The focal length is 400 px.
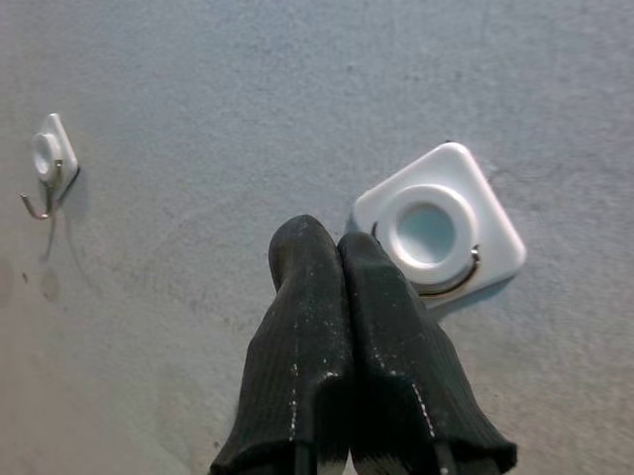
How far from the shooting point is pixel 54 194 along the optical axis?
26.4cm

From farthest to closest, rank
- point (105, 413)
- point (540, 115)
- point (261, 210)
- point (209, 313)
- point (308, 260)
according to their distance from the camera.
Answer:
1. point (105, 413)
2. point (209, 313)
3. point (261, 210)
4. point (540, 115)
5. point (308, 260)

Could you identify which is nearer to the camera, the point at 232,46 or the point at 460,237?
the point at 460,237

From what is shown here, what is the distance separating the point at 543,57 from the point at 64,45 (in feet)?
0.887

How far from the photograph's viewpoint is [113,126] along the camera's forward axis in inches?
9.16

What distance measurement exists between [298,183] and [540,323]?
0.098 metres

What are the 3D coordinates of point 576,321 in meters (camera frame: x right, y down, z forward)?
(0.073, 0.025, 0.113)

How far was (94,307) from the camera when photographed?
0.272 m

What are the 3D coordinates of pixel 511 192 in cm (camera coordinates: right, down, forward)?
(5.7, -1.2, 11.7)

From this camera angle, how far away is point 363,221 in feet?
0.464

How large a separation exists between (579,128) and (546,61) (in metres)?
0.020

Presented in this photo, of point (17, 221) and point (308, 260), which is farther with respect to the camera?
point (17, 221)

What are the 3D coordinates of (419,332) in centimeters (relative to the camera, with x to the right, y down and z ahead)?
(1.6, 1.5, 6.2)

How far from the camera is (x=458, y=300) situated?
13.0 cm

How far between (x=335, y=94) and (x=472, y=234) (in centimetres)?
7.1

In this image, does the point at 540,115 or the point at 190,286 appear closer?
the point at 540,115

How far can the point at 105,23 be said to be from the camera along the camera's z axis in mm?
225

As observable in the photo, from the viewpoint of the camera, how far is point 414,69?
0.425 feet

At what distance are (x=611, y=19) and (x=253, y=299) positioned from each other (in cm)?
16.0

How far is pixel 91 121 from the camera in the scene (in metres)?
0.244

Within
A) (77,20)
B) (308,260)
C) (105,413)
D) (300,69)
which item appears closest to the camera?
(308,260)

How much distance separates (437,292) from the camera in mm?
127
